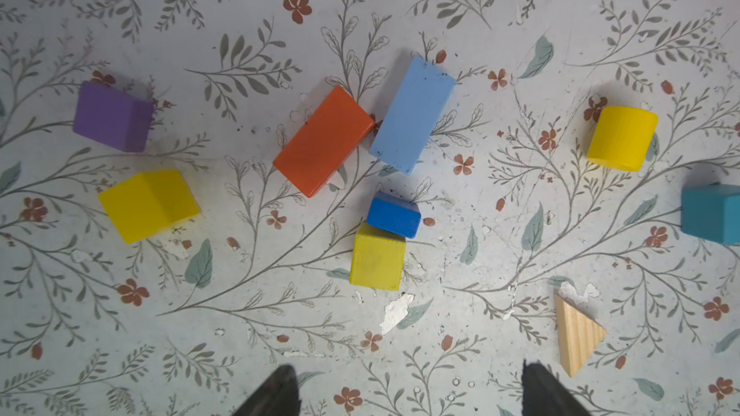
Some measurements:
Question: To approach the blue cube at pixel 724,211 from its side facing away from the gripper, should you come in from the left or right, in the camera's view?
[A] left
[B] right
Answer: [B] right

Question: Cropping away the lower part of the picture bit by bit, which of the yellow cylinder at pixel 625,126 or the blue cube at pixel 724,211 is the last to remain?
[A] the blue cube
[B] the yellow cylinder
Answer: [B] the yellow cylinder

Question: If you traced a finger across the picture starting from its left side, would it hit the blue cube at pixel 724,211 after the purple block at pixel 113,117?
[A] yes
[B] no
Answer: [A] yes

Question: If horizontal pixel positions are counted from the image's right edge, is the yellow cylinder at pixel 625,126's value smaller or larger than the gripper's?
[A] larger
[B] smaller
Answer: [B] smaller

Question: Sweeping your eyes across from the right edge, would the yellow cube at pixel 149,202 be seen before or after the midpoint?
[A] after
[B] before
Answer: [A] after

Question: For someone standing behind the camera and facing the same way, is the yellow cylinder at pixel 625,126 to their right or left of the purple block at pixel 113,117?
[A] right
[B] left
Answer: [A] right

